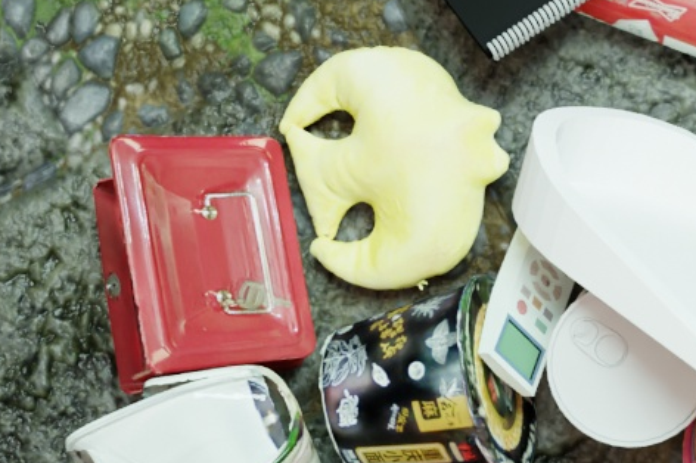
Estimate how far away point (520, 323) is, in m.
0.882
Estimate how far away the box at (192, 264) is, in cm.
91.9
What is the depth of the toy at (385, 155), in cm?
92.2
